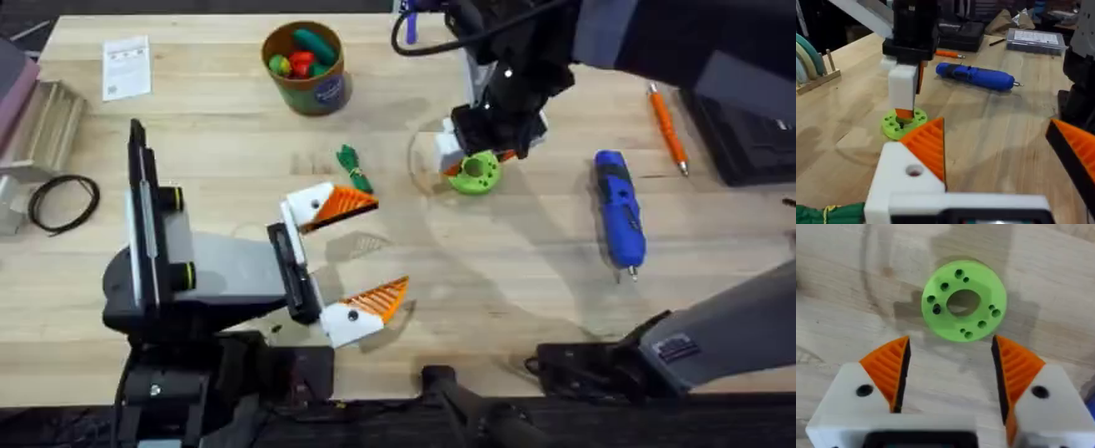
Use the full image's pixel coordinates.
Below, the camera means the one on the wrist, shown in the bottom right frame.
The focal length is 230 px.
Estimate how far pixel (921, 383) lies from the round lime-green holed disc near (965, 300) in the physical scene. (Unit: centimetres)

13.2 centimetres.

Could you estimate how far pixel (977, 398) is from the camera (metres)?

0.325 metres.

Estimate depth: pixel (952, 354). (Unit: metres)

0.289 metres.

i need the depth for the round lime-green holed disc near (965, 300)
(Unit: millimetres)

253 millimetres.

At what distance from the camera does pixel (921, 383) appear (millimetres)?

312 millimetres.

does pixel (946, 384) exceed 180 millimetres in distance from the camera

Yep.

